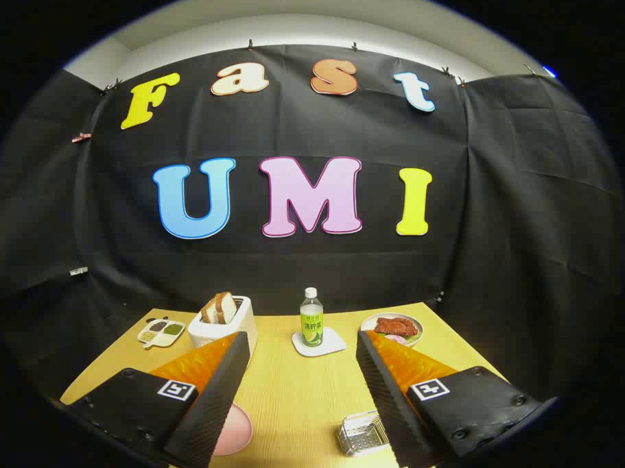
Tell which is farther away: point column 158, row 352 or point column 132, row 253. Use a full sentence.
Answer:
Between point column 158, row 352 and point column 132, row 253, the more distant from the lens is point column 132, row 253.
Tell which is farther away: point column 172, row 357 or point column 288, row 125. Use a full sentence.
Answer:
Between point column 172, row 357 and point column 288, row 125, the more distant from the lens is point column 288, row 125.
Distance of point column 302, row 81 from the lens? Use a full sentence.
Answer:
Point column 302, row 81 is at a depth of 0.713 m.
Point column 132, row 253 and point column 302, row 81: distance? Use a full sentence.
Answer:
The 3D distance between point column 132, row 253 and point column 302, row 81 comes to 1.105 m.
